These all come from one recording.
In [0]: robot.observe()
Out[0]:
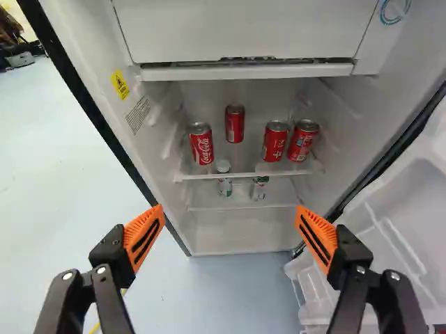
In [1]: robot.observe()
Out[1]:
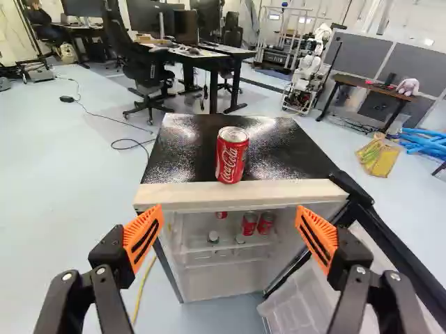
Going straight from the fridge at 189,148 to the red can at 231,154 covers 6.7in.
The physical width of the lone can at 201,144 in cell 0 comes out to 2.2in.
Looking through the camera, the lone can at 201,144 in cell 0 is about 16.0in away.
